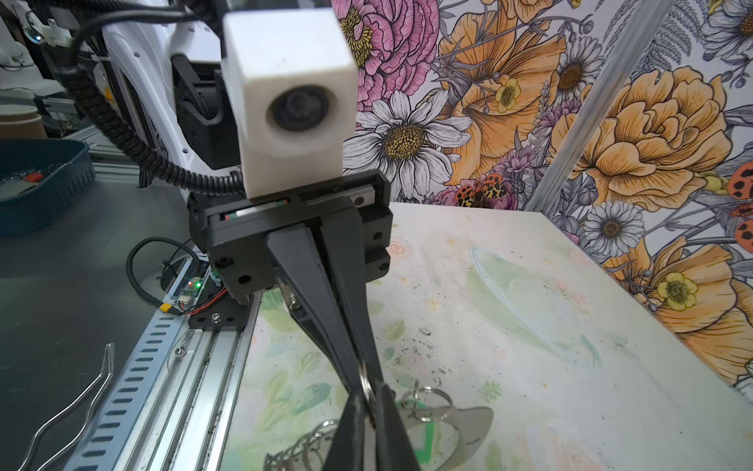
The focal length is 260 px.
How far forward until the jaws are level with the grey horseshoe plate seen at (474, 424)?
12.7 cm.
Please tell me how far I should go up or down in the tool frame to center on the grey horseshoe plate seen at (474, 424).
Down: 22.1 cm.
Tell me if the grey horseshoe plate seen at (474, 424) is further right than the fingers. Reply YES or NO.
YES.
